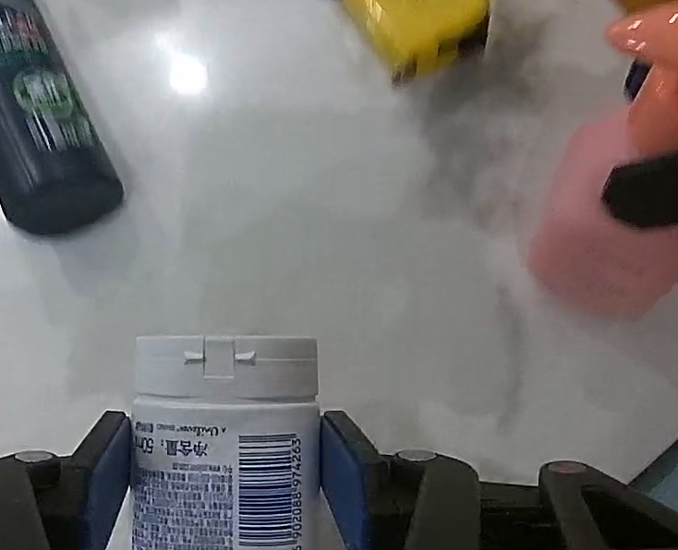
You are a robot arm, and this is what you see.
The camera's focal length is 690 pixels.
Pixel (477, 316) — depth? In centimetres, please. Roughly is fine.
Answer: around 21 centimetres
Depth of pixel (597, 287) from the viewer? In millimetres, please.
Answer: around 189 millimetres
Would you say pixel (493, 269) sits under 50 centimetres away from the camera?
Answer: yep
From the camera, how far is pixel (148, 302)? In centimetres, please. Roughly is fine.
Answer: around 21 centimetres
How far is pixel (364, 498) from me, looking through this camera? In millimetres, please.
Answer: around 104 millimetres
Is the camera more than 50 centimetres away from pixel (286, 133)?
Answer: nope
